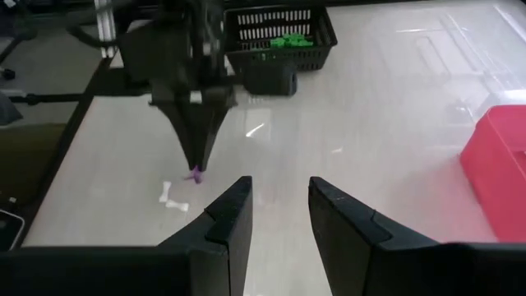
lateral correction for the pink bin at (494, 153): right
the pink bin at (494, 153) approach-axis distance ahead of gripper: 13.0 centimeters
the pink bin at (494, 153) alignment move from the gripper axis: right 20.2 centimeters and down 3.6 centimeters
